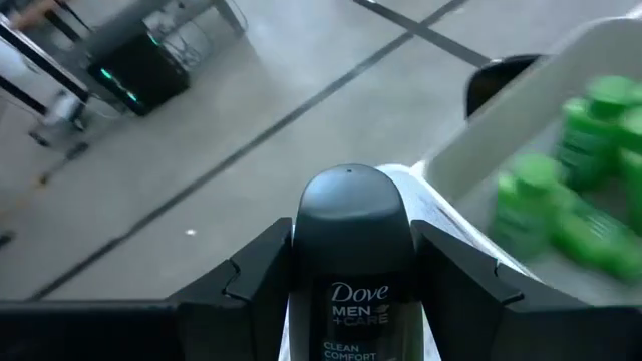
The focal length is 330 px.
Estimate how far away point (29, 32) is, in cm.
223.1
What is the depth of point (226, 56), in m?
2.59
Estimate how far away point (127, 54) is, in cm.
218.8
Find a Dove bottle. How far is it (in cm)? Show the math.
Location: (355, 306)
Edges: (294, 263), (414, 263)
Apparent size = 414 − 294 = 120 px
Physical size ≈ 3.3 cm
Distance from the camera = focal length × physical size ÷ apparent size = 330 × 3.3 ÷ 120 = 9.1 cm
